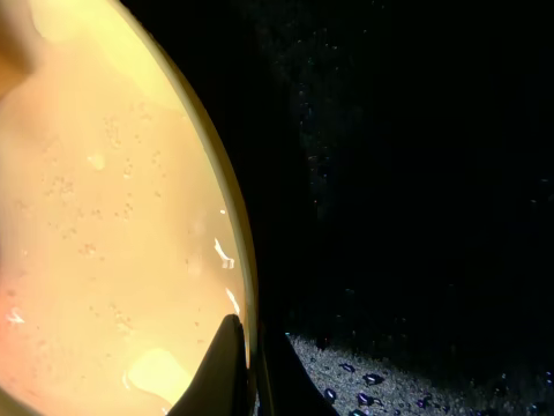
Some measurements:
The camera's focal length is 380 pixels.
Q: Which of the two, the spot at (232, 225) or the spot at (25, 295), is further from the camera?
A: the spot at (25, 295)
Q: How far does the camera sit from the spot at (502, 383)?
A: 92 mm
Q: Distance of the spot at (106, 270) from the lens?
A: 109 mm
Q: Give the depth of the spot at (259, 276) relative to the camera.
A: 102 mm
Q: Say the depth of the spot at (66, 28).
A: 94 mm
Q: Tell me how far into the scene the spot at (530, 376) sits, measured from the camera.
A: 89 mm
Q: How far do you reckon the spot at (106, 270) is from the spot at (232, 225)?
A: 47 mm
